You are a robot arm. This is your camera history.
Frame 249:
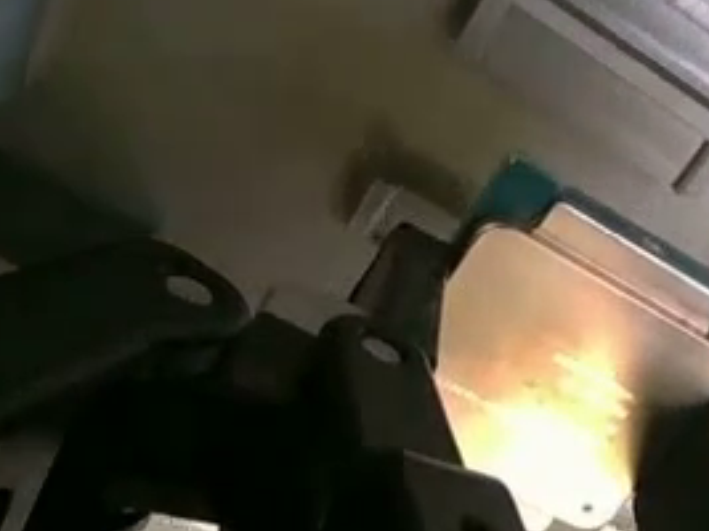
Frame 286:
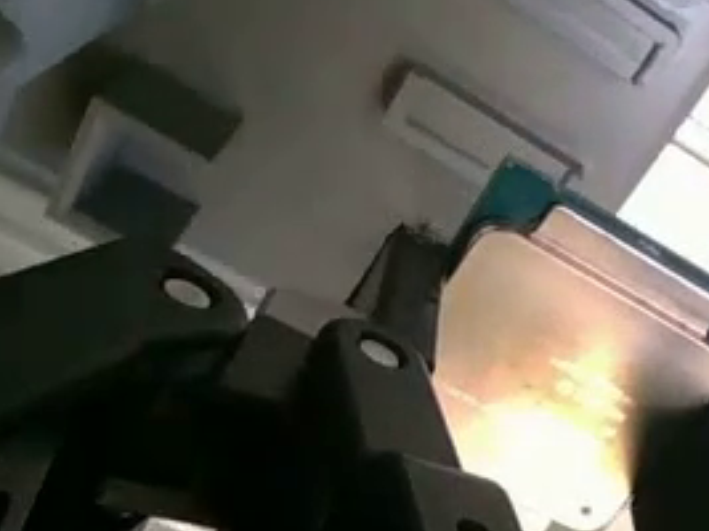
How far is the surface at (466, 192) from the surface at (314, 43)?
6.0 centimeters

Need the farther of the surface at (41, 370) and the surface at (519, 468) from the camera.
The surface at (519, 468)

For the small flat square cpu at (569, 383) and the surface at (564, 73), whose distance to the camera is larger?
The surface at (564, 73)

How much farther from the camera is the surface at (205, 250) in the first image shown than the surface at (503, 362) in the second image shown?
10.5 centimeters

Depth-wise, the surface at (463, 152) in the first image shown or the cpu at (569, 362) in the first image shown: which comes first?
The cpu at (569, 362) in the first image shown

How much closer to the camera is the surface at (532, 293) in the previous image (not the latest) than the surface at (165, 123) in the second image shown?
15.7 centimeters

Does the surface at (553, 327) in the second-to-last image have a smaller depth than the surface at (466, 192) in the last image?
Yes

